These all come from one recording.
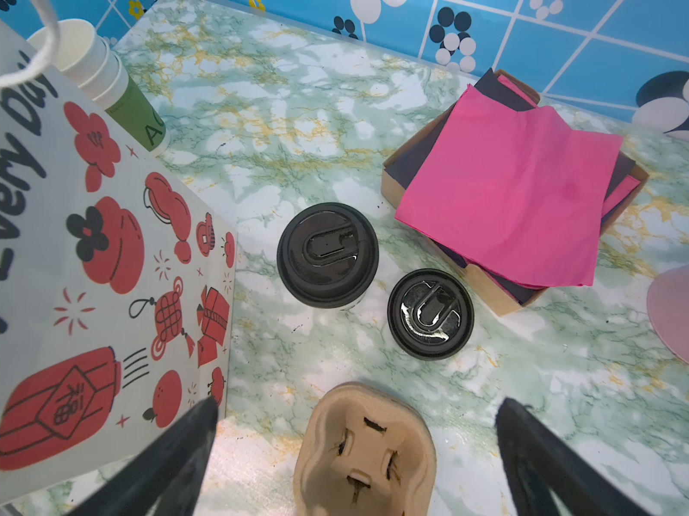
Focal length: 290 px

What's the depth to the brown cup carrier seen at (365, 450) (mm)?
About 267mm from the camera.
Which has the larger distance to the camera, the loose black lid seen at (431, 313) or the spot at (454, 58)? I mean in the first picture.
Looks like the spot at (454, 58).
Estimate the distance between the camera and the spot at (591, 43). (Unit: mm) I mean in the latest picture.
349mm.
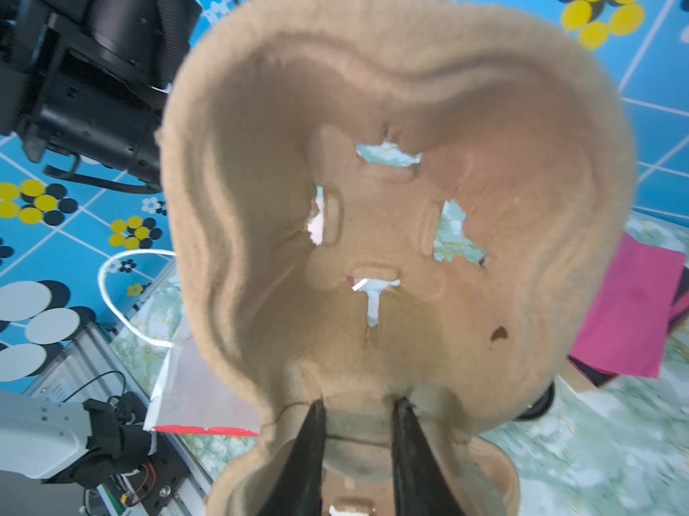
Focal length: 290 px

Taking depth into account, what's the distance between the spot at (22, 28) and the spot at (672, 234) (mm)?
It's about 762mm.
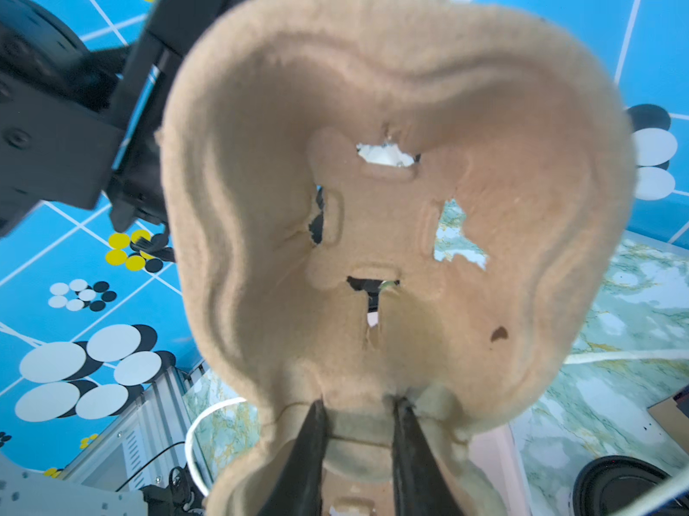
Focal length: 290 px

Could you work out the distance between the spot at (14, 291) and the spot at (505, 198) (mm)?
Roughly 644mm.
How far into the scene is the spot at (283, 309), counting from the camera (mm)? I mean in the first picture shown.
Roughly 352mm from the viewpoint.
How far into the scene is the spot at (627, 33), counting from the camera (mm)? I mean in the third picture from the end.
Close to 326mm.
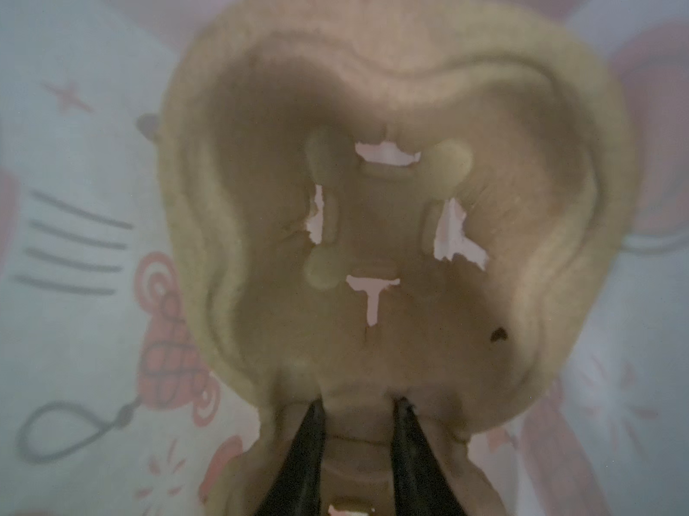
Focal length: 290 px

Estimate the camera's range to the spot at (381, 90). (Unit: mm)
The camera is 61mm from the spot at (381, 90).
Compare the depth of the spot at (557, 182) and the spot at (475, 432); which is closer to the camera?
I'd say the spot at (557, 182).
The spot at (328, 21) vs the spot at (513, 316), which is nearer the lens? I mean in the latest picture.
The spot at (328, 21) is the nearer one.
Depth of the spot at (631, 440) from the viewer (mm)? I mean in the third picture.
Its depth is about 323mm.
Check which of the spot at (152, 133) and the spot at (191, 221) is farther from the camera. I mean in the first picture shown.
The spot at (152, 133) is farther.
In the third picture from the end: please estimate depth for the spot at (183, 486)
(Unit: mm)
About 470mm.
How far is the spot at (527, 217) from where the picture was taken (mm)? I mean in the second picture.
It's 70mm away.
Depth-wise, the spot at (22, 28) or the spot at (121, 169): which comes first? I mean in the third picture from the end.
The spot at (22, 28) sits closer.
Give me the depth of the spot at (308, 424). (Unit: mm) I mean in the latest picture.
Around 80mm.
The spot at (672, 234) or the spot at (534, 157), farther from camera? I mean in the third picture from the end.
Probably the spot at (672, 234).
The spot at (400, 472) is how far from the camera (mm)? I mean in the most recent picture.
It's roughly 66mm from the lens.
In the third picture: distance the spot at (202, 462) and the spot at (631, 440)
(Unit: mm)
Looks like 613mm.
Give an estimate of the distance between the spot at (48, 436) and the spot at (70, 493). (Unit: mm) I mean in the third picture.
~422mm
